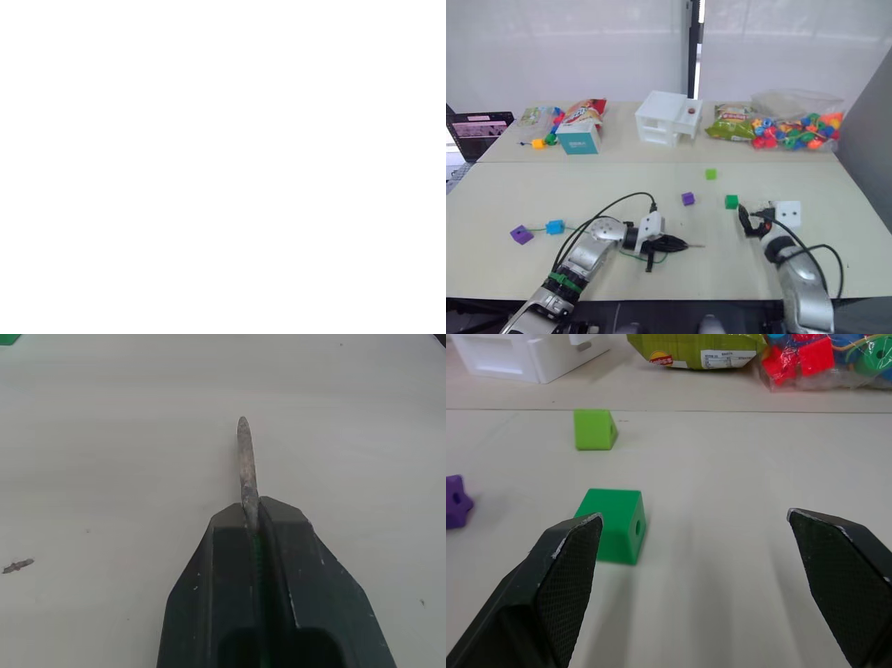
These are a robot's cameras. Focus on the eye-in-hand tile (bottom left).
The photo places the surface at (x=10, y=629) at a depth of 87 millimetres.
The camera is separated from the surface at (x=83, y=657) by 83 millimetres.
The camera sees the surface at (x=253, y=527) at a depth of 91 millimetres.
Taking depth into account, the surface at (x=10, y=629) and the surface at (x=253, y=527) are 61 millimetres apart.
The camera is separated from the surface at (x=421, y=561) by 101 millimetres.
